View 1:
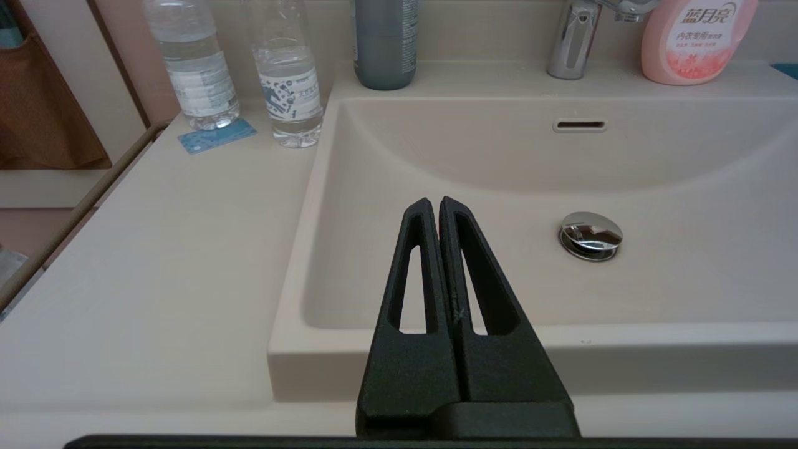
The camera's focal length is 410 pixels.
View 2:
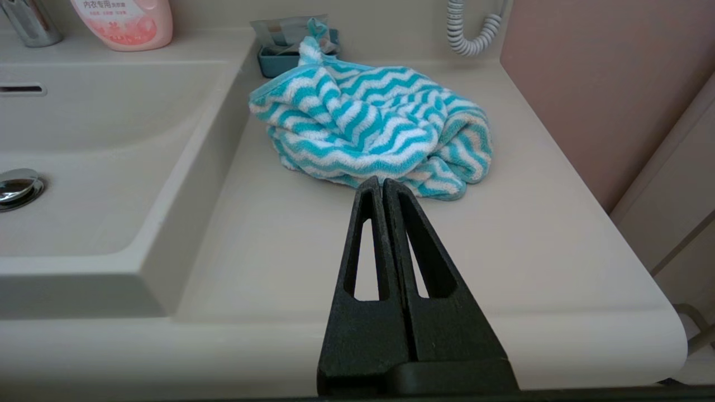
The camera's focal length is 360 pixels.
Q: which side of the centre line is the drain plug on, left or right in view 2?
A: left
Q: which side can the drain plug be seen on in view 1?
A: right
